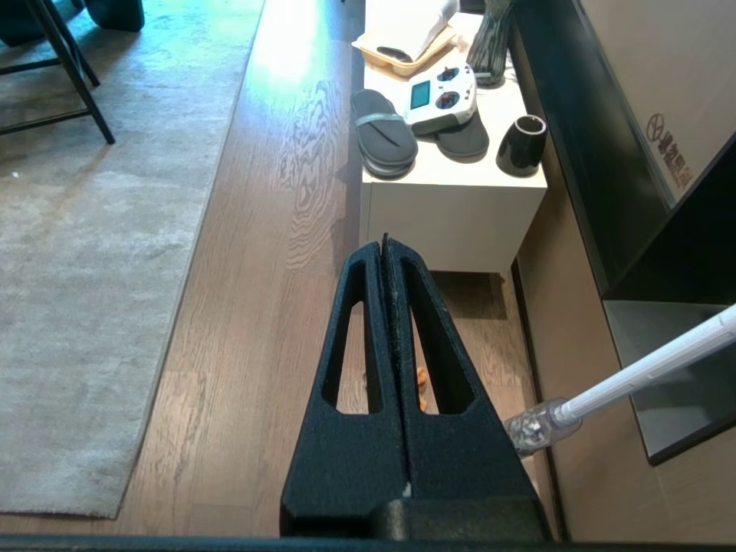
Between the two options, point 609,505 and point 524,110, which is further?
point 524,110

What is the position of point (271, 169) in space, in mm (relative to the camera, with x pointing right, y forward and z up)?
(-330, 1623, 359)

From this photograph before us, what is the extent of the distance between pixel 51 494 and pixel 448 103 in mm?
1194

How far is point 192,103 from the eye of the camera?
1804 mm

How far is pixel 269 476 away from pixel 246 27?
191.6cm

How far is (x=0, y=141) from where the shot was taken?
64.19 inches

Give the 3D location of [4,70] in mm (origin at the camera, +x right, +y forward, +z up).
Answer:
(-1293, 1646, 731)

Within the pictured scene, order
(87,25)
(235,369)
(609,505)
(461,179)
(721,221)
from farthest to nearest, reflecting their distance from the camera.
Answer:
(87,25)
(235,369)
(461,179)
(609,505)
(721,221)

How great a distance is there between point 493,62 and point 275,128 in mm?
833

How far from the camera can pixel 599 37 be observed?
0.97 metres

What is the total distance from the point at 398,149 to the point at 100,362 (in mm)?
883

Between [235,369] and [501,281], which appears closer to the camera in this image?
[235,369]

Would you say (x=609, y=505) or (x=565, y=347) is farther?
(x=565, y=347)

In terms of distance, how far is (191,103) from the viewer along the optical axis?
1.80 meters

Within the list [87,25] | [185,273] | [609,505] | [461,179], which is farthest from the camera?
[87,25]

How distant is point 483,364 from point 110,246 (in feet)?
3.60

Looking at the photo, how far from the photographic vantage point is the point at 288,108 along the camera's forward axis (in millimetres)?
1818

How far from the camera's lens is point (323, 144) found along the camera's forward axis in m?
1.71

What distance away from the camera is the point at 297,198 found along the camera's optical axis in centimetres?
154.8

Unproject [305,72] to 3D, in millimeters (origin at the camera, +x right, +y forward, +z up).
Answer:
(-259, 1959, 822)

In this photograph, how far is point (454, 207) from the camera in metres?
1.09

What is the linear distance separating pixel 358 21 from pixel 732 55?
1.86m

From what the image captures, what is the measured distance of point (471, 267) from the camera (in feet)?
4.17
